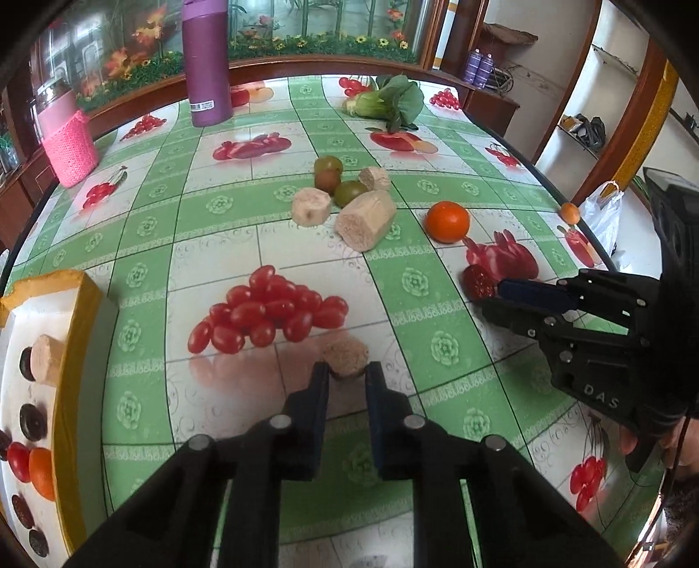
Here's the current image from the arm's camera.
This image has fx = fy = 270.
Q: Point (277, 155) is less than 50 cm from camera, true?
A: yes
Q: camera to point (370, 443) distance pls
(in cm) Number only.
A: 12.0
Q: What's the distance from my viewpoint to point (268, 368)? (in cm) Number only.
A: 13.4
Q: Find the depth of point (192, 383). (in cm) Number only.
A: 12.3
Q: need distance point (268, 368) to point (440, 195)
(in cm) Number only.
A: 21.6
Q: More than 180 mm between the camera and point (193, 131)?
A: yes
